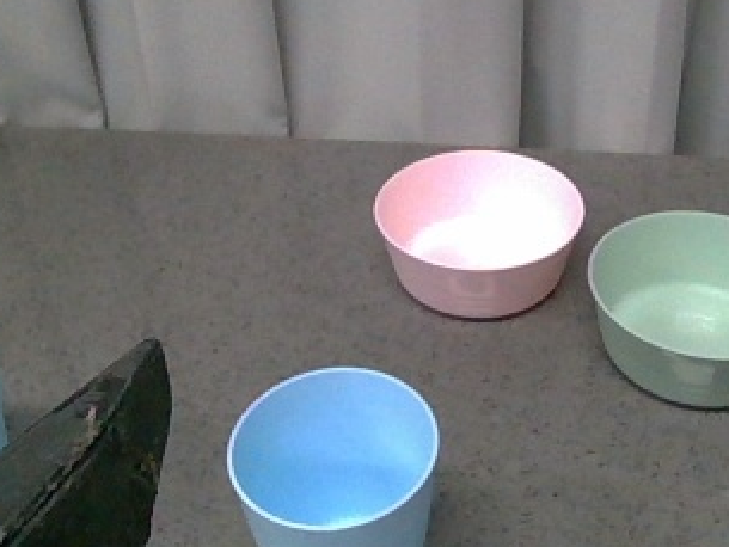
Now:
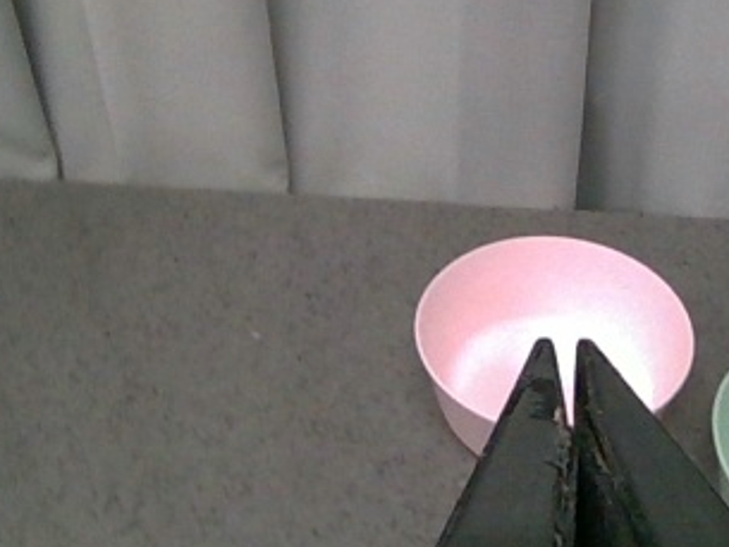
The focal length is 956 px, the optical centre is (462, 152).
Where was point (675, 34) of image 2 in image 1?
[589, 1]
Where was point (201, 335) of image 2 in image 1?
[217, 230]
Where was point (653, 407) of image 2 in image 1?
[547, 253]
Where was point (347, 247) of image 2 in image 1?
[333, 173]
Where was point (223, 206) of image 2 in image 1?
[236, 146]
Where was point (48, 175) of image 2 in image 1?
[97, 124]
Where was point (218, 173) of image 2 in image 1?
[232, 120]
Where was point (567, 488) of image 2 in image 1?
on the gripper
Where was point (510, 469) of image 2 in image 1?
on the gripper
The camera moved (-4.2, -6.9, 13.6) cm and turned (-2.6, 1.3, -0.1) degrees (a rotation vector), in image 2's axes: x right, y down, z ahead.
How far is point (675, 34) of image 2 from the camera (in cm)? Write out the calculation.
In image 1: (589, 1)
Lens distortion: small
Without the rotation = (589, 1) rotated by (2.6, -1.3, 0.1) degrees = (568, -43)
Disparity in x = 568 − 675 = -107 px
Pixels from centre = 568 − 462 = 106 px
Depth = (focal length × move right − pixels from centre × move ahead) / disparity = (956 × (-4.2) − 106 × 13.6) / (-107) = (-4015.2 − 1441.6) / (-107) = -5456.8 / (-107) = 51.0 cm
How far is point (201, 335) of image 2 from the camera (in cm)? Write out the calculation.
In image 1: (217, 230)
Lens distortion: small
Without the rotation = (217, 230) rotated by (2.6, -1.3, 0.1) degrees = (194, 186)
Disparity in y = 186 − 335 = -149 px
Pixels from centre = 186 − 152 = 34 px
Depth = (focal length × move down − pixels from centre × move ahead) / disparity = (956 × (-6.9) − 34 × 13.6) / (-149) = (-6596.4 − 462.4) / (-149) = -7058.8 / (-149) = 47.4 cm
